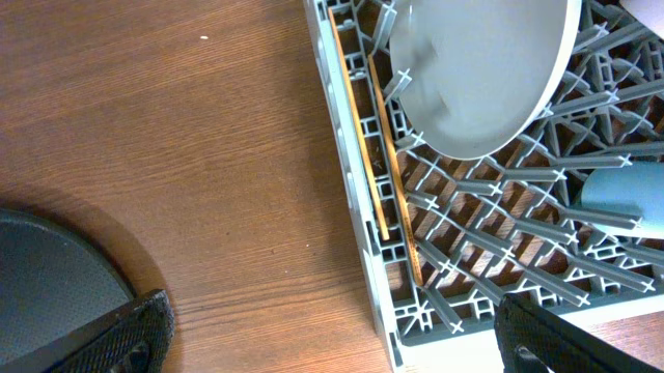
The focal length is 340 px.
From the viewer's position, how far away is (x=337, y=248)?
0.375m

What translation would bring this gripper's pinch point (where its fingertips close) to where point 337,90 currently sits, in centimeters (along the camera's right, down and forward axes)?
(0.7, -11.0, 17.2)

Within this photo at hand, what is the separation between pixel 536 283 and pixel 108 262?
461mm

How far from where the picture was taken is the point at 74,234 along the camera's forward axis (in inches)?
14.82

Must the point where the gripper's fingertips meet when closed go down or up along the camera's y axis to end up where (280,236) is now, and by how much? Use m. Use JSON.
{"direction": "down", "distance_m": 0.023}

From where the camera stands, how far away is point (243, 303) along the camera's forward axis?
380mm

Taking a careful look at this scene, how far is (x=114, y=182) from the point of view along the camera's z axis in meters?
0.381

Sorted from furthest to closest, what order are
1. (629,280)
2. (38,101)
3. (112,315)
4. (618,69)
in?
(38,101)
(618,69)
(629,280)
(112,315)

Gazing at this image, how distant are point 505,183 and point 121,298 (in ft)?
1.449

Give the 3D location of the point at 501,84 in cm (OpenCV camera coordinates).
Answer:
(11.6, -6.8, 22.5)

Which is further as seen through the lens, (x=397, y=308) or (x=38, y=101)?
(x=38, y=101)

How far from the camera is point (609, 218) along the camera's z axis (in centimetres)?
29.4

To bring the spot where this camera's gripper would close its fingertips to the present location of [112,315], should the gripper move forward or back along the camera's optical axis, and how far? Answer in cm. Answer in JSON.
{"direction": "back", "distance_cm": 2.0}

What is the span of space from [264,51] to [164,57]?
0.113 metres

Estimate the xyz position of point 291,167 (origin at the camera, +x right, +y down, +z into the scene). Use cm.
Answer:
(-4.2, -2.0, 37.4)

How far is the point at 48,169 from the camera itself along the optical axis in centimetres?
38.3

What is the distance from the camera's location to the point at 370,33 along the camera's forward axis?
358 mm

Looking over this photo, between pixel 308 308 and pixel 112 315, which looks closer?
pixel 112 315

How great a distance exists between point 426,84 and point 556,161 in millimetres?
162

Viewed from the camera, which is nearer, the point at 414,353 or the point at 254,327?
the point at 414,353

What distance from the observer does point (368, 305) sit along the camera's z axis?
1.231 ft

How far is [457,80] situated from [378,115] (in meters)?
0.093

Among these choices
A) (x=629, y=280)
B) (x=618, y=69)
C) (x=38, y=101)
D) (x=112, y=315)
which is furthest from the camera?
(x=38, y=101)

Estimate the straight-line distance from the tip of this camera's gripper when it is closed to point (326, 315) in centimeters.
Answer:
30.4

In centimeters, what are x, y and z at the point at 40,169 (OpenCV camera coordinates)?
(-33.1, -1.8, 38.3)

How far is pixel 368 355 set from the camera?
1.237 feet

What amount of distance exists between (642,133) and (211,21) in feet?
1.546
